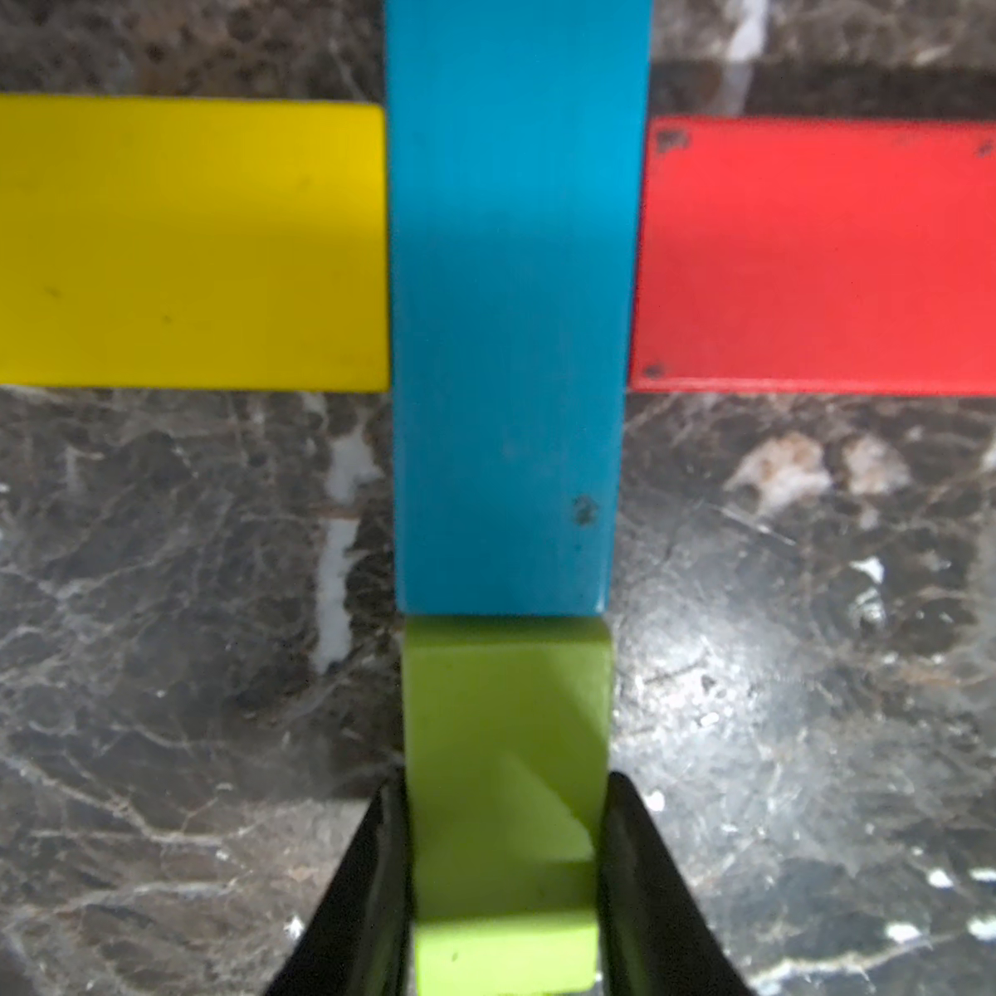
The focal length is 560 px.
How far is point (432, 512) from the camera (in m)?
0.073
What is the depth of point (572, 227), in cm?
6.6
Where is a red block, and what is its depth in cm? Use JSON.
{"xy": [863, 257], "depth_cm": 6.7}
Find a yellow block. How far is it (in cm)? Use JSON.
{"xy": [100, 240], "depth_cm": 6.5}
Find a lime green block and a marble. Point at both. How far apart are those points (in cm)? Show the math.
Lime green block: at (503, 682), depth ≈ 7.8 cm
Marble: at (957, 728), depth ≈ 9.9 cm
Offset across the image ≈ 8.3 cm
Depth offset = 9.9 - 7.8 = 2.1 cm
Total distance = √(offset across the image² + depth offset²) = √(8.3² + 2.1²) = 8.6 cm
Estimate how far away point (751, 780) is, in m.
0.101
